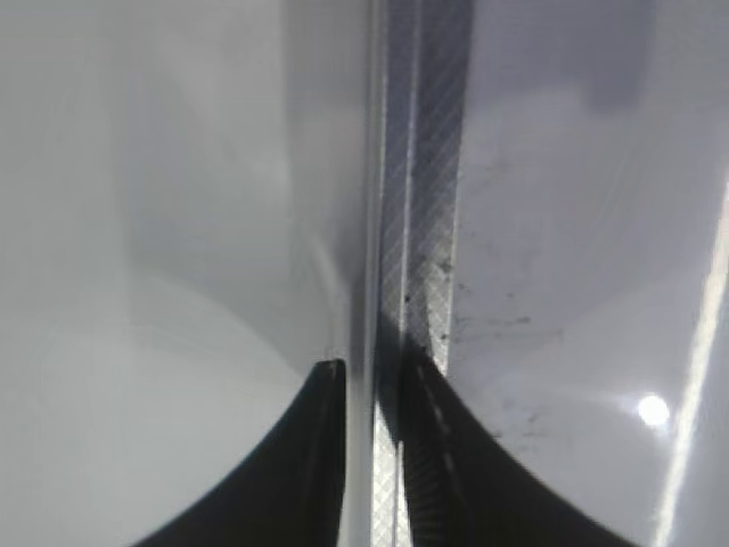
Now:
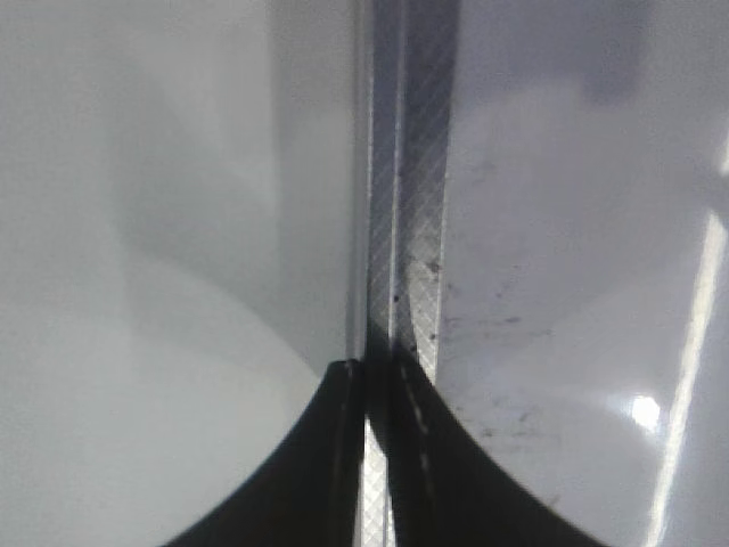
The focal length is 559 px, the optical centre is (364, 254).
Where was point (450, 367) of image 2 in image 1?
[461, 368]
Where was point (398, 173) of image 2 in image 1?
[410, 173]
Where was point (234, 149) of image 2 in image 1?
[245, 150]
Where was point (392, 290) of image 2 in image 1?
[403, 290]
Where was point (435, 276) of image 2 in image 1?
[447, 276]
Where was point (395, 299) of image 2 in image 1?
[406, 299]
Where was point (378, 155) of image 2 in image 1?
[389, 155]
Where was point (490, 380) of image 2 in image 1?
[501, 380]
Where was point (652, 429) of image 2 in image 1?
[661, 429]
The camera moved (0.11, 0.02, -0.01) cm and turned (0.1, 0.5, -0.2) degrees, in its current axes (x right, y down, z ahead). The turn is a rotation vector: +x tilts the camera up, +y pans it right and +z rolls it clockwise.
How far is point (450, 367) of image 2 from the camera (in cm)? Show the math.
Match in image 1: (461, 368)
Lens distortion: small
Corrected for the turn = (461, 368) rotated by (-0.1, -0.5, 0.2) degrees = (456, 369)
Shift in x = 456 − 450 = 6 px, too small to triangulate
Depth ≈ 12.3 cm
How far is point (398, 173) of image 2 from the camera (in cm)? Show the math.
Match in image 1: (410, 173)
Lens distortion: small
Corrected for the turn = (410, 173) rotated by (-0.1, -0.5, 0.2) degrees = (405, 174)
Shift in x = 405 − 398 = 7 px, too small to triangulate
Depth ≈ 10.7 cm
